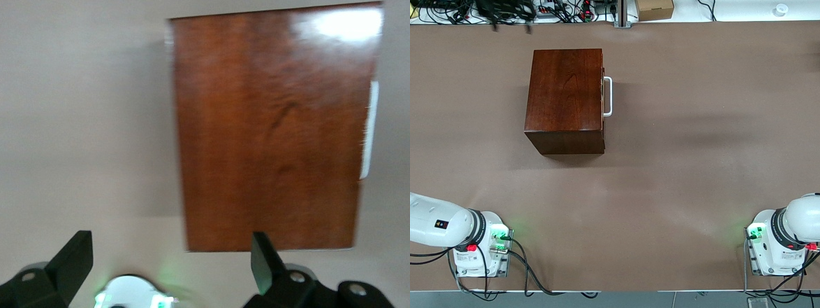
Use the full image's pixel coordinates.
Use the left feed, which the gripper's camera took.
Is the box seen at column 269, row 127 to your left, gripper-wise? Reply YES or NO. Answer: NO.
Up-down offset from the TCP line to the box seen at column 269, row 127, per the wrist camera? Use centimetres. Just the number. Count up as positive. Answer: 6.6
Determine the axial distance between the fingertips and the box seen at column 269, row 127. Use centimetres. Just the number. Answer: 20.8
